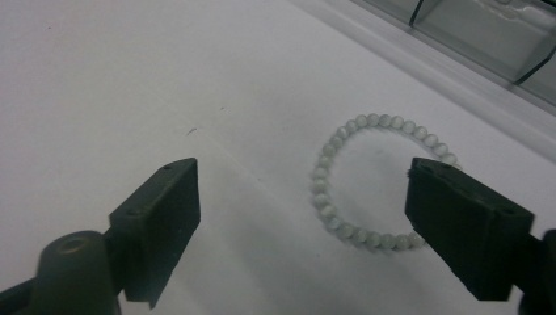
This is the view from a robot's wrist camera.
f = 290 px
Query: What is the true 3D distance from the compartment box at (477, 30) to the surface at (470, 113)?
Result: 0.049 m
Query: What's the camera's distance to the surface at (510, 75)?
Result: 0.140 m
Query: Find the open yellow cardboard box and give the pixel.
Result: The camera can't see the open yellow cardboard box from here.
